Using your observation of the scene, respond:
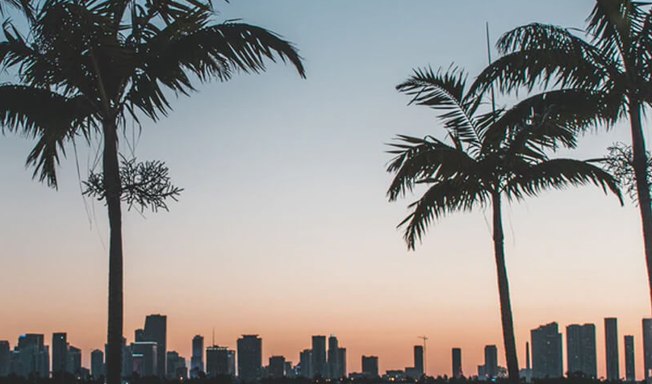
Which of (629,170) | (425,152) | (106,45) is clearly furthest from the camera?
(425,152)

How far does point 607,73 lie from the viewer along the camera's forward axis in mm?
13716

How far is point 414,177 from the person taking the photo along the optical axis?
650 inches

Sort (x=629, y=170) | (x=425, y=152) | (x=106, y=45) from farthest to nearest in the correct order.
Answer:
(x=425, y=152) > (x=629, y=170) > (x=106, y=45)

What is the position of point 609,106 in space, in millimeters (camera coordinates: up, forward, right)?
(1149, 13745, 3844)

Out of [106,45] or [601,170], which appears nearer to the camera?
[106,45]

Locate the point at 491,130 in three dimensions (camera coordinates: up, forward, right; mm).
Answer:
(1017, 16615, 2727)

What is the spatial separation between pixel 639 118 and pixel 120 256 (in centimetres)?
716

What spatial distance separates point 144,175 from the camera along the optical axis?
1042 cm

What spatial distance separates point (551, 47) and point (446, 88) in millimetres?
3575

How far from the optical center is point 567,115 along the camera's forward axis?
14243mm

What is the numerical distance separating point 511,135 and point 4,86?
9016 millimetres

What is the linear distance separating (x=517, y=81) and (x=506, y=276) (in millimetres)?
3704

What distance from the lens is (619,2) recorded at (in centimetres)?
1302

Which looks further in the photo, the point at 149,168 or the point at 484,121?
the point at 484,121

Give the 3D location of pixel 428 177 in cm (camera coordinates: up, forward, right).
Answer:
(23, 1676, 171)

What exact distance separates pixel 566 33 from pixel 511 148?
2.82 m

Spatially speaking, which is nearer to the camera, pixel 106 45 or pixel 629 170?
pixel 106 45

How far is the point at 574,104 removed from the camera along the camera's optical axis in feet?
46.6

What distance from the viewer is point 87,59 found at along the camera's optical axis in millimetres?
10452

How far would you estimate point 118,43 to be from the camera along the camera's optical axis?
33.6 ft

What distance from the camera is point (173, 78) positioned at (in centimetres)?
1061

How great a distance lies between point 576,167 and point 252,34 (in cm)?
733
